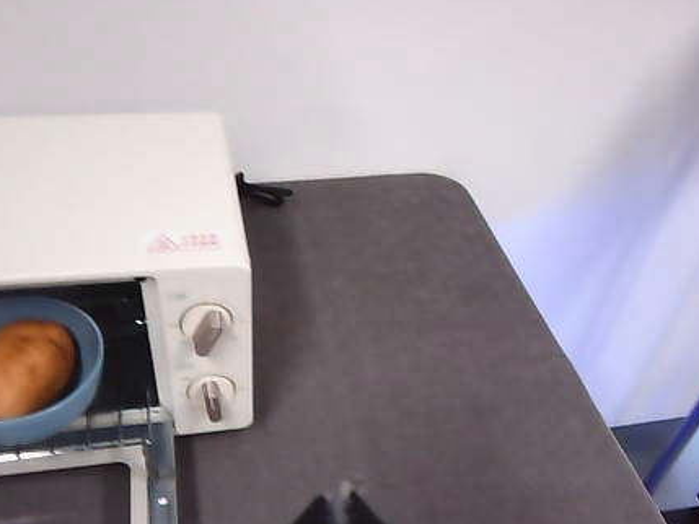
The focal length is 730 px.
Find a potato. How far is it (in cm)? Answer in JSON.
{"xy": [20, 368], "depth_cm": 49.4}
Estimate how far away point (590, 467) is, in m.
0.655
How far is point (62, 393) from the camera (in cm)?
52.7
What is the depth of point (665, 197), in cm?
111.6
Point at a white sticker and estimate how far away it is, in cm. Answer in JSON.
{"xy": [160, 243], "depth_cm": 49.4}
